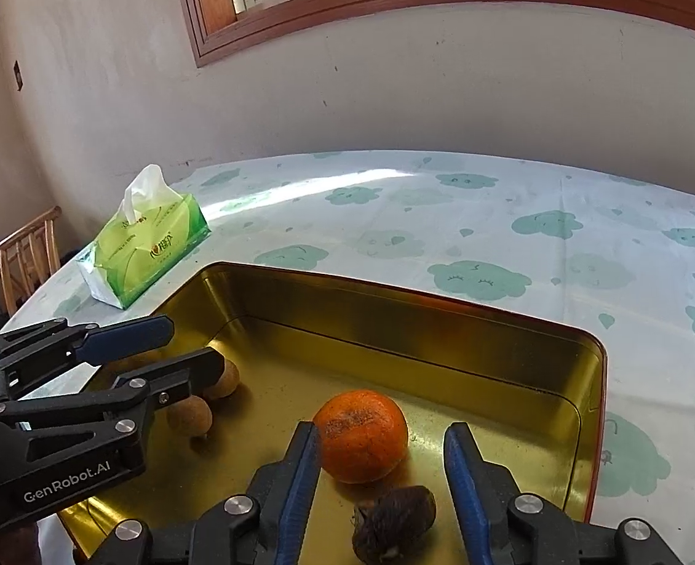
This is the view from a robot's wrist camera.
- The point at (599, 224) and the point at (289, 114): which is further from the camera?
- the point at (289, 114)
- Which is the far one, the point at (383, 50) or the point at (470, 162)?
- the point at (383, 50)
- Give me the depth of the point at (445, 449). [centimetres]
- 10.7 centimetres
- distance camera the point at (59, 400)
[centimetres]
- 10.5 centimetres
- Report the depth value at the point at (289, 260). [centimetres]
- 32.3 centimetres
